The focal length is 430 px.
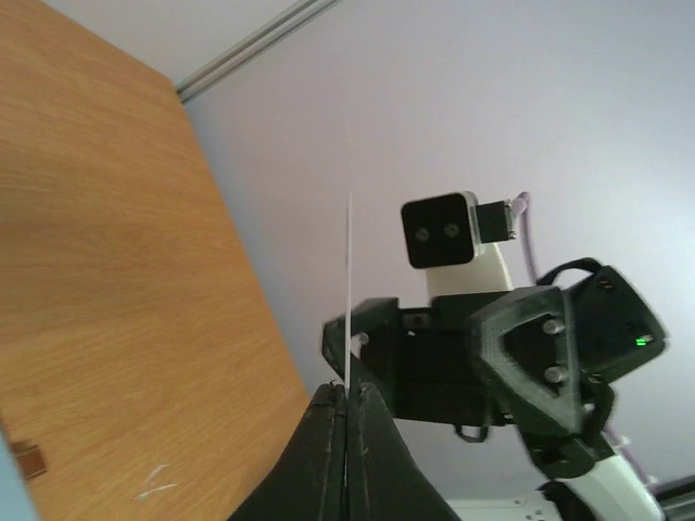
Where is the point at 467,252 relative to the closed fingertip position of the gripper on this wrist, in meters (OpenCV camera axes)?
(0.068, -0.037, 0.142)

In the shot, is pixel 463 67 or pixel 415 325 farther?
pixel 463 67

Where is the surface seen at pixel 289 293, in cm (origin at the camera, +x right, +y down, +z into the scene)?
(-10.2, 6.8, 79.8)

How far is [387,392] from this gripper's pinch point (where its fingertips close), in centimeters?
13.6

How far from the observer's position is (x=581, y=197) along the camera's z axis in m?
0.67

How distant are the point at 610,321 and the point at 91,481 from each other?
40.5 cm

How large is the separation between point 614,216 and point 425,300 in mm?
324

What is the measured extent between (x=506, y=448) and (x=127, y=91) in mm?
853

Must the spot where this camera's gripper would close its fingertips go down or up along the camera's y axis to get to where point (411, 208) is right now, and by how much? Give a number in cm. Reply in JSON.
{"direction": "up", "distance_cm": 6.3}

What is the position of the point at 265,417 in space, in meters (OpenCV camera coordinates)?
(-0.111, 0.227, 0.601)

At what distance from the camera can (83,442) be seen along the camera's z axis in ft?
1.15

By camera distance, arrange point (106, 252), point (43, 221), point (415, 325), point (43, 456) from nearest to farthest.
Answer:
1. point (415, 325)
2. point (43, 456)
3. point (43, 221)
4. point (106, 252)

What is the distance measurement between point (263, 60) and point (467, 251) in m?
0.73

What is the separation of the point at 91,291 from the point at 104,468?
6.68 inches

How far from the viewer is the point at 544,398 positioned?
170 millimetres

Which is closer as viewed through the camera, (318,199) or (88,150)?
(88,150)

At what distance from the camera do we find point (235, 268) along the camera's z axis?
717 millimetres

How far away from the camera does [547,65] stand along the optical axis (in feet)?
2.25

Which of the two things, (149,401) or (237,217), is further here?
(237,217)

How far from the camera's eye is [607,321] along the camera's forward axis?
259 mm

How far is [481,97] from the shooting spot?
2.344 feet

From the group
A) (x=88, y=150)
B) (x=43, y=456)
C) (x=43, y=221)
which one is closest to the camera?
(x=43, y=456)

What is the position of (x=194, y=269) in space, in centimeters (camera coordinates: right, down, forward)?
(-21.4, 1.8, 61.0)

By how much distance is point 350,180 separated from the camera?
77.3 centimetres

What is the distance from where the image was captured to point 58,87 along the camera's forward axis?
0.52m

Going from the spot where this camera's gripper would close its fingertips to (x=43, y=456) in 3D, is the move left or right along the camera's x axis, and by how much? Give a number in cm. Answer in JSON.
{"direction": "left", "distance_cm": 22.9}

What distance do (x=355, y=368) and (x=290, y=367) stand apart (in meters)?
0.56
